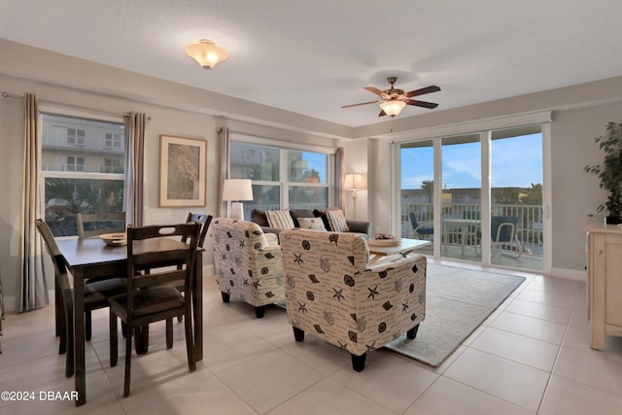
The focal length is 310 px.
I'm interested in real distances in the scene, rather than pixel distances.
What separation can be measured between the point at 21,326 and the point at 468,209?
6.03 metres

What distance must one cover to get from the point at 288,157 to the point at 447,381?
177 inches

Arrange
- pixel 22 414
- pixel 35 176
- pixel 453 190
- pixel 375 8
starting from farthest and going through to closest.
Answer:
1. pixel 453 190
2. pixel 35 176
3. pixel 375 8
4. pixel 22 414

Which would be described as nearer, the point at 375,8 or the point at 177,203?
the point at 375,8

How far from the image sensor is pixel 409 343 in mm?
2387

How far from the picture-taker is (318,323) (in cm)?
219

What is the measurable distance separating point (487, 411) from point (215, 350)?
1782 millimetres

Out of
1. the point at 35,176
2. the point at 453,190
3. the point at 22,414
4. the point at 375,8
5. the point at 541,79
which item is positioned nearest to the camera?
the point at 22,414

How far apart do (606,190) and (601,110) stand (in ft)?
3.48

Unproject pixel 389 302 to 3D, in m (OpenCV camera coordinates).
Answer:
(0.52, 0.63, 2.05)

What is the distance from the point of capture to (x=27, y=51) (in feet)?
9.62

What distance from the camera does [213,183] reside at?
182 inches

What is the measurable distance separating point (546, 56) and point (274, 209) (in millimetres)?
4183

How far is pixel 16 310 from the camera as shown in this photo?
3.08 meters

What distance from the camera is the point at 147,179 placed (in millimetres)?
3988

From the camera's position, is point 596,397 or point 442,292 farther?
point 442,292

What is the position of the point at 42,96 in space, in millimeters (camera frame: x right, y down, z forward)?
(-2805, -1156, 3242)

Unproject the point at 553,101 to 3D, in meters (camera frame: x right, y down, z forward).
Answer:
(3.24, -1.42, 4.15)

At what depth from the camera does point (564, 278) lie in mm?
4316

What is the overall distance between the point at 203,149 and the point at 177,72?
115 centimetres

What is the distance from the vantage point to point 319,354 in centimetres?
226

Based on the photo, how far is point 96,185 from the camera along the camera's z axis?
12.0 feet

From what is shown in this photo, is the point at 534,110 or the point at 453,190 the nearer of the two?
the point at 534,110
